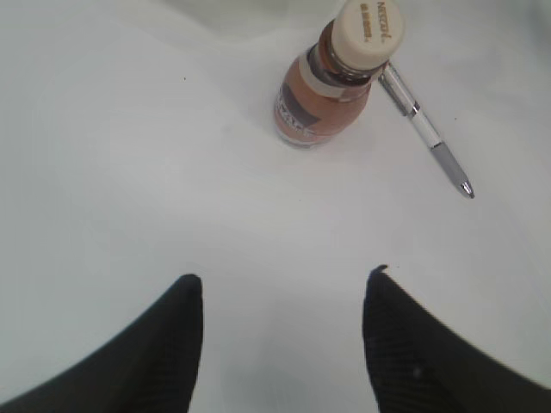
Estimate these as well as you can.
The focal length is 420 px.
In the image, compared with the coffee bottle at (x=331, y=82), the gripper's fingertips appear lower.
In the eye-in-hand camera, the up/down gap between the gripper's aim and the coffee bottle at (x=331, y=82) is 0.046 meters up.
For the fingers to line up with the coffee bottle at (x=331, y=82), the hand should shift 0.027 meters right.
